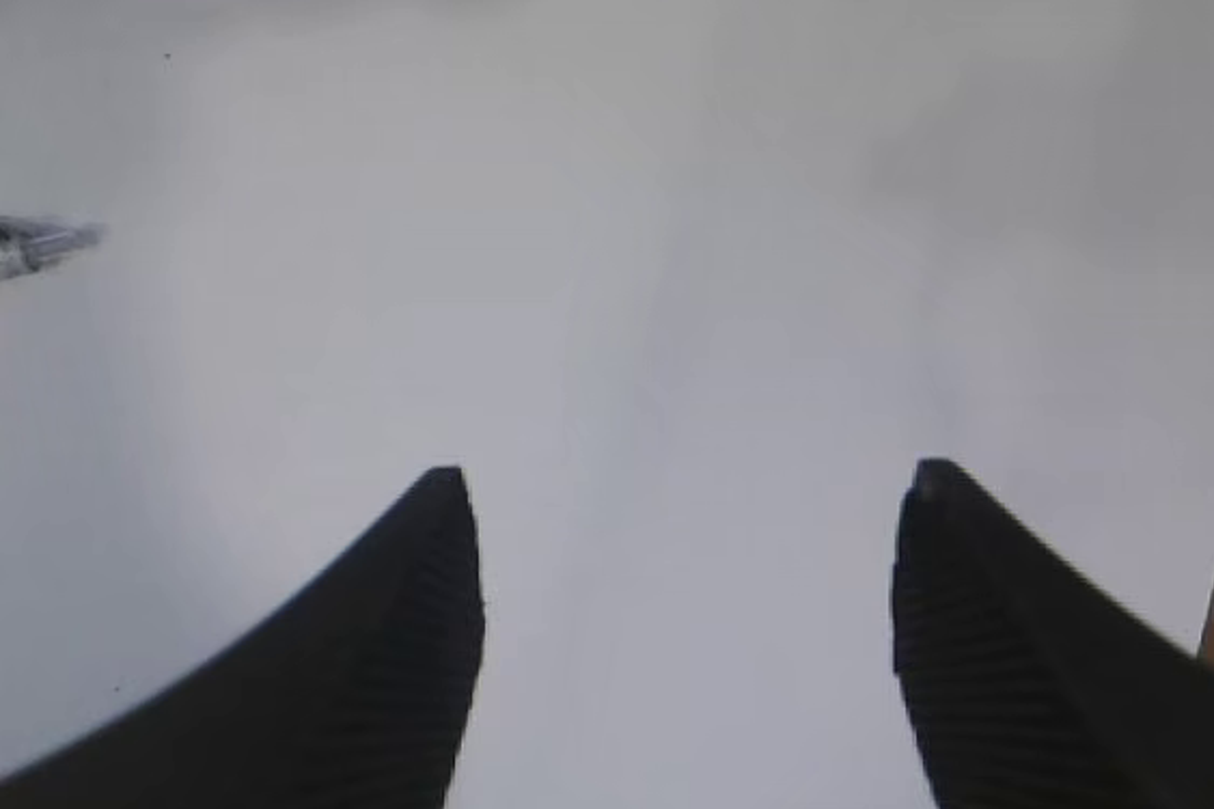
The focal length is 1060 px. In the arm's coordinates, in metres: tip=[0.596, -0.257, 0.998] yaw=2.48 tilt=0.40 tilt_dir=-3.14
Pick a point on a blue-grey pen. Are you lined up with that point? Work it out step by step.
Blue-grey pen: at (35, 247)
Spot straight below the gripper: (452, 235)
Error right in the image ≈ -0.106 m
Error up in the image ≈ 0.004 m
Image right, in the arm's axes = (cos(yaw), sin(yaw)) = (cos(2.48), sin(2.48)) = (-0.789, 0.614)
Image up, in the arm's axes = (-sin(yaw), cos(yaw)) = (-0.614, -0.789)
Move = error right * image right + error up * image up = -0.106 * (-0.789, 0.614) + 0.004 * (-0.614, -0.789) = (0.081, -0.068) m
New position = tip + move = (0.596, -0.257) + (0.081, -0.068) = (0.677, -0.325) m
Distance to move = sqrt(0.081^2 + (-0.068)^2) = 0.106 m
Lined up (within 0.02 m)? 0.106 >= 0.02, so no
